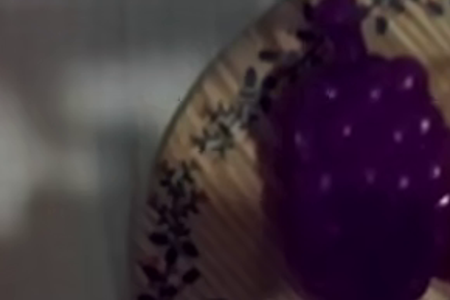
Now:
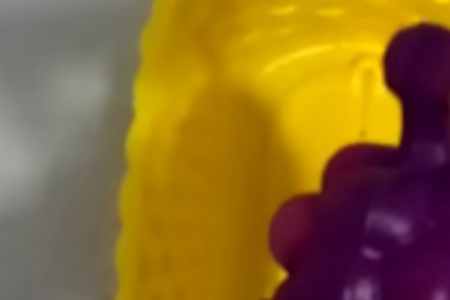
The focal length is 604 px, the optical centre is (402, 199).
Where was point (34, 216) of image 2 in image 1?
out of view
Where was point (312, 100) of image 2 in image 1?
out of view
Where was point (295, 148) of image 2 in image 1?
out of view
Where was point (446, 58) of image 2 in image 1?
moved
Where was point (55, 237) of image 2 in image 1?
out of view
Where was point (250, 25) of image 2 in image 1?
out of view
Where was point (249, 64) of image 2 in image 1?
out of view
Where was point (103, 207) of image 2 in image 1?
out of view
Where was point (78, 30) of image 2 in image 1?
out of view
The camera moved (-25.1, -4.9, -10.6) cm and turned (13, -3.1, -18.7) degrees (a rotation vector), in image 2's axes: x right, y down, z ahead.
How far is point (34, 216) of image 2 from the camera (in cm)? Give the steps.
Same point in image 1: out of view, so can't triangulate
Depth by eye ~ 26.9 cm
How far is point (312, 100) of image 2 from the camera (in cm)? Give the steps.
Same point in image 1: out of view, so can't triangulate
Depth by eye ~ 30.1 cm
